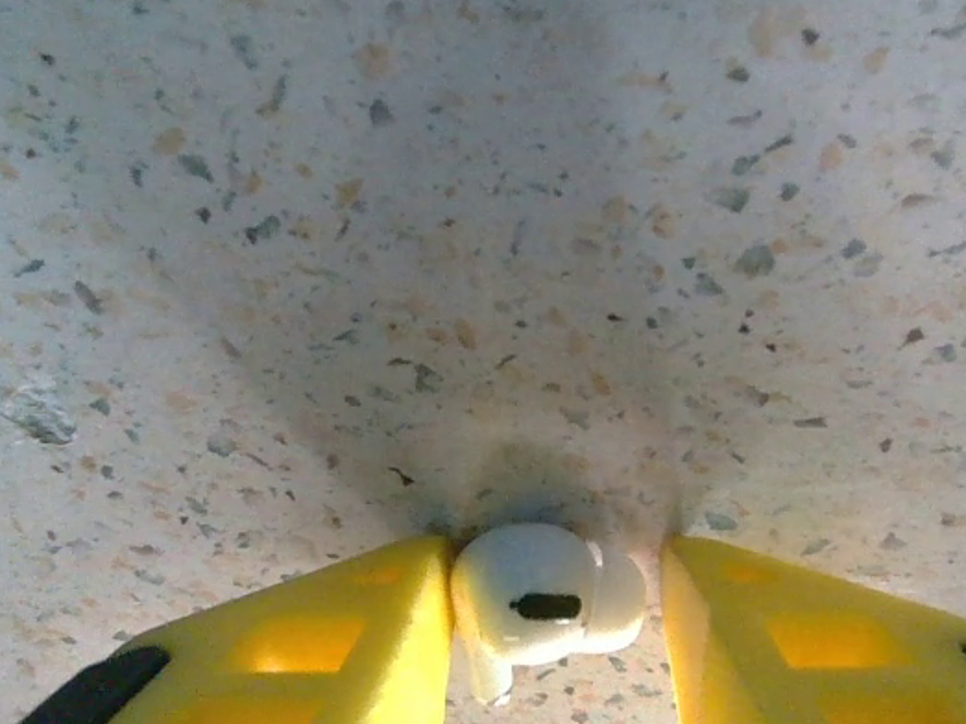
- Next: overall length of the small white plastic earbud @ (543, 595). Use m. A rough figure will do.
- 0.02 m.
